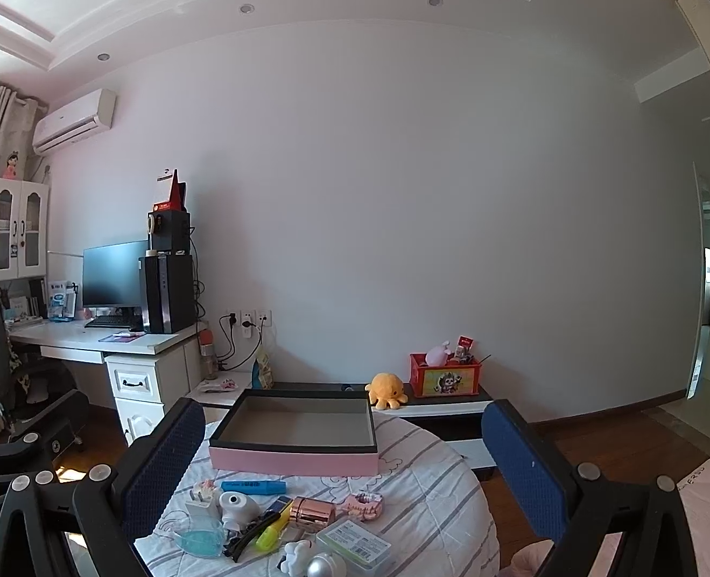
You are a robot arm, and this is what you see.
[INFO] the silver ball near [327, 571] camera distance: 9.8 inches
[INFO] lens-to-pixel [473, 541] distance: 12.4 inches
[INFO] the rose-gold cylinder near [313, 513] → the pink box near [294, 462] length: 5.5 inches
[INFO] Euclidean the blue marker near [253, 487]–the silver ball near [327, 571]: 8.3 inches
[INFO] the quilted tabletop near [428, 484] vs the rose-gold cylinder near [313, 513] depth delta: 4.1 inches
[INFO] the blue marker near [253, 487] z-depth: 16.5 inches
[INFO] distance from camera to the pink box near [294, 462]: 18.7 inches
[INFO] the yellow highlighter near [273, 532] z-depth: 12.7 inches
